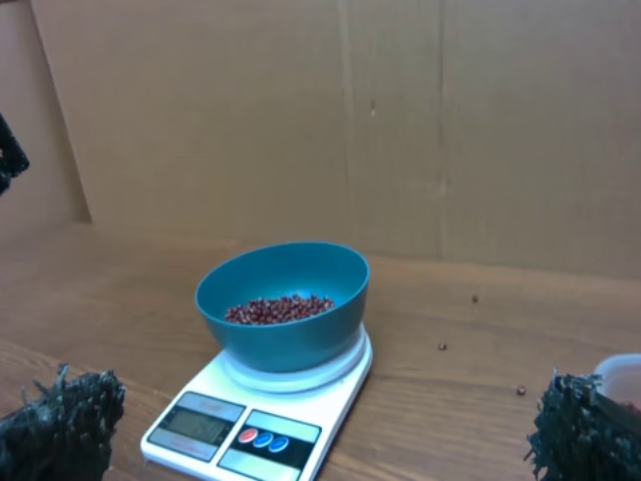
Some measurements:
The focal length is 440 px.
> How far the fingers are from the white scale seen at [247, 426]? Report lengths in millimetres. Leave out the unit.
301
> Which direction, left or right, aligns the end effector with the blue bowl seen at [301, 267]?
left
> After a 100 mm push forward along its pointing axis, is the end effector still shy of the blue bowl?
Yep.
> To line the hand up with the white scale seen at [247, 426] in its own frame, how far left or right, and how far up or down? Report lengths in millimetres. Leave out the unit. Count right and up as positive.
-74, -221
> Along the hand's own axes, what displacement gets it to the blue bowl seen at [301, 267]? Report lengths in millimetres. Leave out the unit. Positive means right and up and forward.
-41, -166, 368
